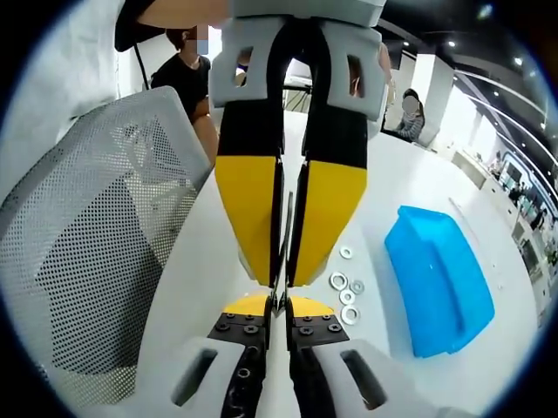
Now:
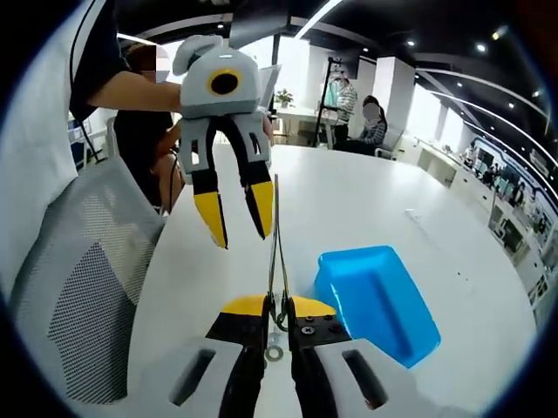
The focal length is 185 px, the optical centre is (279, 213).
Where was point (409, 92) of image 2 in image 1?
[446, 93]
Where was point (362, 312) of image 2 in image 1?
[426, 279]
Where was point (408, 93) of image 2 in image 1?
[445, 93]
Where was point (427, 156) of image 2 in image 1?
[460, 159]
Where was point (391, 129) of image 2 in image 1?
[427, 126]
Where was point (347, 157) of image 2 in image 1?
[392, 139]
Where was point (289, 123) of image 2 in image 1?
hidden
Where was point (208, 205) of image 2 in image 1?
moved
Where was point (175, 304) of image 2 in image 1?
[224, 249]
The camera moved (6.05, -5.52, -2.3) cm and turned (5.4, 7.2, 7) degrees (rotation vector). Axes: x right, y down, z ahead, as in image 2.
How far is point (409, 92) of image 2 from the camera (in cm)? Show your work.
Same point in image 1: (446, 93)
Lens distortion: too large to triangulate
Estimated depth ≈ 271.5 cm
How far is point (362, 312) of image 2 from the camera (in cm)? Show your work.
Same point in image 1: (426, 279)
Lens distortion: too large to triangulate
Estimated depth ≈ 20.3 cm
